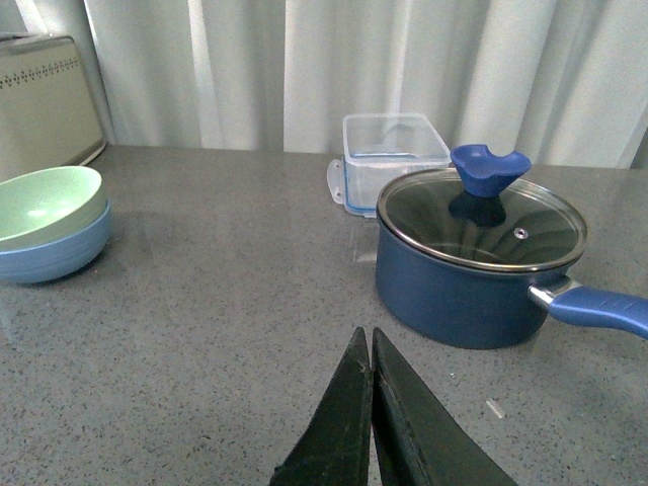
Q1. Report the depth value at the spot at (336,400). Round it. Write numbers in words.
A1. seven centimetres

Q2. Give me the depth of the spot at (363,438). Round it. Write numbers in words.
A2. six centimetres

Q3. ok so the spot at (428,258) and the spot at (157,239), which one is further away from the camera in this shot
A3. the spot at (157,239)

